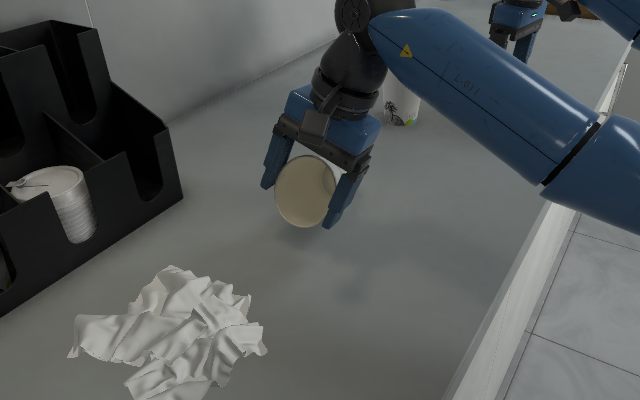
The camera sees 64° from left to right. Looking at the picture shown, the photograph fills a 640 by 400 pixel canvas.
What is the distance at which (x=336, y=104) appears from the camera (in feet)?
1.60

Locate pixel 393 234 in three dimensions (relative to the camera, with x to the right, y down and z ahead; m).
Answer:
(0.094, 0.044, 0.662)

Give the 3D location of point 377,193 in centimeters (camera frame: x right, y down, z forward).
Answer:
(8.3, -0.9, 74.2)

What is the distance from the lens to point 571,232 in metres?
2.01

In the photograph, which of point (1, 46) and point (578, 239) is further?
point (578, 239)

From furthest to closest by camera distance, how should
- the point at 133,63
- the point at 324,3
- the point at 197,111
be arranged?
the point at 324,3
the point at 197,111
the point at 133,63

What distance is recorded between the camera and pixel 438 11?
440mm

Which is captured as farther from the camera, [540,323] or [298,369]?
[540,323]

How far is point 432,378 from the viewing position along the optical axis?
480 mm

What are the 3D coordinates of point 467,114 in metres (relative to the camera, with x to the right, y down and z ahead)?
(0.123, -0.071, 0.429)

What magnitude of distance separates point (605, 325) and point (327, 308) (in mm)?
1409

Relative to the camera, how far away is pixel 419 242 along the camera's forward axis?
25.45 inches

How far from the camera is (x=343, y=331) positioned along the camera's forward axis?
53.1 cm

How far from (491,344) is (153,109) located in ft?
2.52

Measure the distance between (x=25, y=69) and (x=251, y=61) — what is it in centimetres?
55.8

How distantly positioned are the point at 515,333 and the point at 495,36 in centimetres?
83.6

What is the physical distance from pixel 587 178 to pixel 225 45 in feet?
2.66

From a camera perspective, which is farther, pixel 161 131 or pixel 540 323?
pixel 540 323

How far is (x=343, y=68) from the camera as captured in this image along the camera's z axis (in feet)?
1.57

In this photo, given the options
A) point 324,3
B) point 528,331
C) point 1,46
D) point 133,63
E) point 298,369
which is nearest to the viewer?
point 298,369

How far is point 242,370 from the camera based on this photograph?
495 millimetres

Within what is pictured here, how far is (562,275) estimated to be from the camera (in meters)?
1.81

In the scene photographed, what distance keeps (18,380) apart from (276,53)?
870 millimetres
